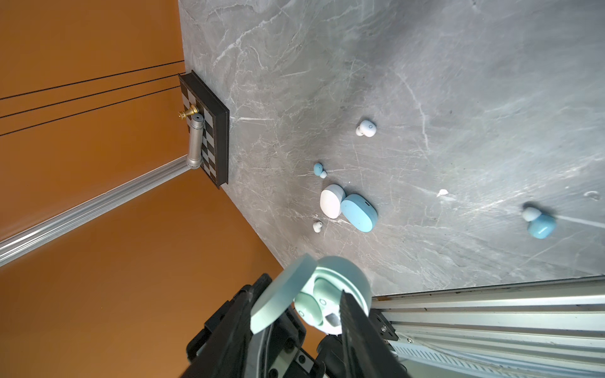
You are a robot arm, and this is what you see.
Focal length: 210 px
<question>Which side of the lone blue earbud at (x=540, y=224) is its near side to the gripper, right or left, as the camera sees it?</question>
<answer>left</answer>
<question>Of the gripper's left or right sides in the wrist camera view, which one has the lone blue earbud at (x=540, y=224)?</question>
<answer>right</answer>
